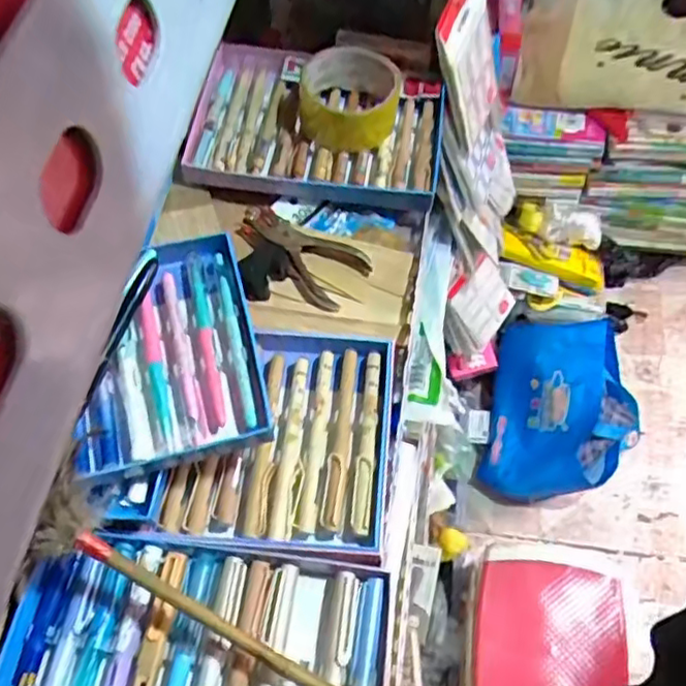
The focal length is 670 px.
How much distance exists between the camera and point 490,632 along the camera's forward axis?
0.984m

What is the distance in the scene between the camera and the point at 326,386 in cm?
51.2

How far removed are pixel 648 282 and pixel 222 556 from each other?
4.378 ft

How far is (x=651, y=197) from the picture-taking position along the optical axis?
136.7 centimetres

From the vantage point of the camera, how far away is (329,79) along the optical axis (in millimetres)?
672

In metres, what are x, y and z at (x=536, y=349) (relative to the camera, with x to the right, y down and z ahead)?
(0.377, 0.013, 1.314)

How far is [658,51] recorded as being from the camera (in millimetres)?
1130

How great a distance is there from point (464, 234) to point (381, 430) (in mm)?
444

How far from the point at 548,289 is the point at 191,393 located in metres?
1.050

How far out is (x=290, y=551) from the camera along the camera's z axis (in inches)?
17.42

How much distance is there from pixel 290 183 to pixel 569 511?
940mm

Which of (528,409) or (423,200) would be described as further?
(528,409)

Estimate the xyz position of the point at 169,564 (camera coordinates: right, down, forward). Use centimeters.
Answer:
(-11.1, 14.3, 43.4)

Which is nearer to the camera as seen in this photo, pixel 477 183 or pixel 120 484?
pixel 120 484

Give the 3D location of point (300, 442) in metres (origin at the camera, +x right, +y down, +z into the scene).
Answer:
(-0.031, 0.073, 0.494)

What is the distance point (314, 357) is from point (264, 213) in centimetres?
16.1

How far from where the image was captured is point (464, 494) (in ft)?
4.053

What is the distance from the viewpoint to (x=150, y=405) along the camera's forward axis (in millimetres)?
454

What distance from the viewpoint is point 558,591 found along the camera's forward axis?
96.3 centimetres

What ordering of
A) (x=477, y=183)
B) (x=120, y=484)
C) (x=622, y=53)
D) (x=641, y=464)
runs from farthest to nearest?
(x=641, y=464)
(x=622, y=53)
(x=477, y=183)
(x=120, y=484)

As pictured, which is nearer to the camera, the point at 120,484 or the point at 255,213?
the point at 120,484

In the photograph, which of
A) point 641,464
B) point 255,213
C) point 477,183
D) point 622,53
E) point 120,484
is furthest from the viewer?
point 641,464

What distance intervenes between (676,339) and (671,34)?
2.073ft
